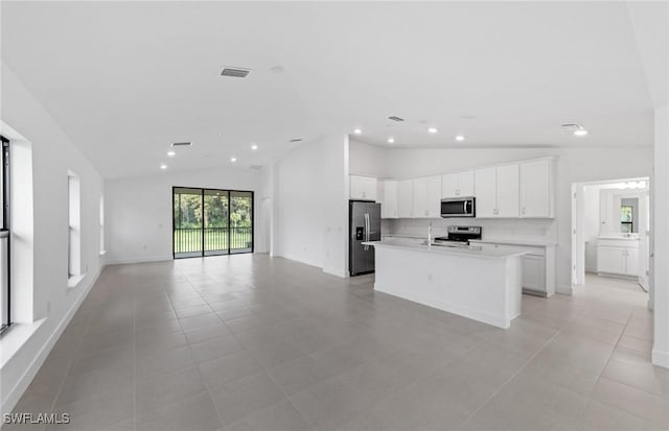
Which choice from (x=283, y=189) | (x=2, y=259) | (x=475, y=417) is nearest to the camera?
(x=475, y=417)

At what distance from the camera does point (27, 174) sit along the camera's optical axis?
2.57 meters

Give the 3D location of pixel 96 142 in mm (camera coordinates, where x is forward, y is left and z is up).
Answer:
(4523, 3649, 1123)

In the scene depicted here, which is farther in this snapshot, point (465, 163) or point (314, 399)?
point (465, 163)

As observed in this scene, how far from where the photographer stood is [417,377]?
8.10 feet

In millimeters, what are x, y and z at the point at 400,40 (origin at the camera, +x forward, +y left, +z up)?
(2305, -519, 1373)

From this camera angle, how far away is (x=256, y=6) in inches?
75.8

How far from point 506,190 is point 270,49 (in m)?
4.94

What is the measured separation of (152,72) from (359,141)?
5.14 meters

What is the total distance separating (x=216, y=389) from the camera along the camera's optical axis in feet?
7.59

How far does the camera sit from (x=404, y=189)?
740cm

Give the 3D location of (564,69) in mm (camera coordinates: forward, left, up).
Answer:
(2490, -1947, 1236)

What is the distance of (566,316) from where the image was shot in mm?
4004

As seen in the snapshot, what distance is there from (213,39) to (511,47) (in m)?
2.28

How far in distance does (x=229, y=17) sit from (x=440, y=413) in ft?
10.1

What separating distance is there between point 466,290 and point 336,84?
316cm

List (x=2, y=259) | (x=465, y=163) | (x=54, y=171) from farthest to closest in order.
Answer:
(x=465, y=163) > (x=54, y=171) > (x=2, y=259)

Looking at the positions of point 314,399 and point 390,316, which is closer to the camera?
point 314,399

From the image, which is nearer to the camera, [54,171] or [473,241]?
[54,171]

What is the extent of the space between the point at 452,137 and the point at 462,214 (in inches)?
65.0

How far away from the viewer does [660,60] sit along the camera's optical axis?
199 centimetres

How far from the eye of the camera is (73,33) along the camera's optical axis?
1833 millimetres

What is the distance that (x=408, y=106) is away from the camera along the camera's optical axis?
13.1 ft
